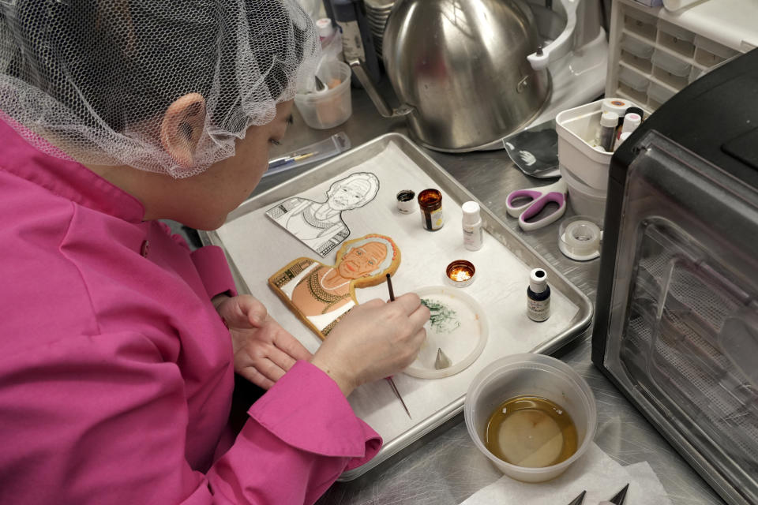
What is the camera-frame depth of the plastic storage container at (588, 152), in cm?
89.4
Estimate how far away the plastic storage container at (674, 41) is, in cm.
90.1
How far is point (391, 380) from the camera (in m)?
0.839
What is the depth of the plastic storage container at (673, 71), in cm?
93.8
